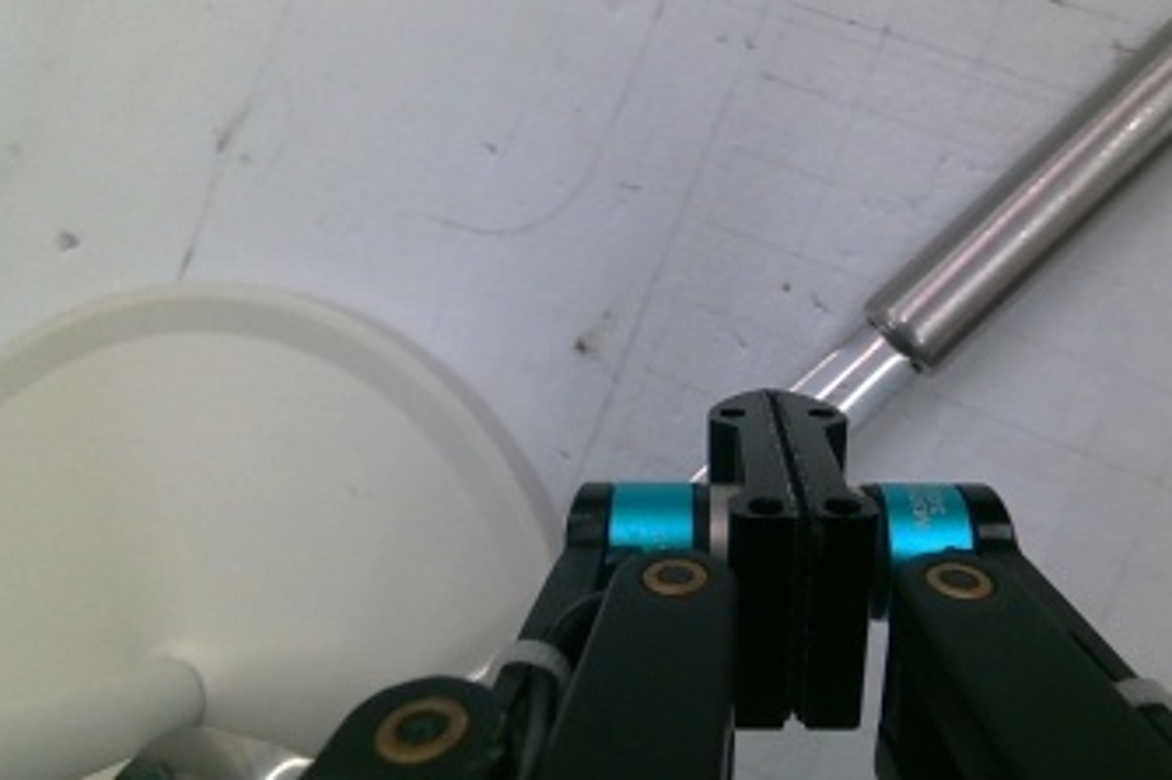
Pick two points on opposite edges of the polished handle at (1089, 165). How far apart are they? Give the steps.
Physical size ≈ 2.0 cm
Edge pixels: (1053, 127), (1111, 188)
Size in pixels = sqrt((1111 - 1053)^2 + (188 - 127)^2) = 84 px
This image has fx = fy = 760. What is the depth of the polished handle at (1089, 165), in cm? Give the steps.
Depth = focal length * physical size / size in pixels = 760 * 2.0 / 84 = 18.1 cm
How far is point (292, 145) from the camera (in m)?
0.207
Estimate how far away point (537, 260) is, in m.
0.195
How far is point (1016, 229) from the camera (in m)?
0.172
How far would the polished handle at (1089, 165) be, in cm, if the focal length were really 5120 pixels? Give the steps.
Depth = focal length * physical size / size in pixels = 5120 * 2.0 / 84 = 121.9 cm
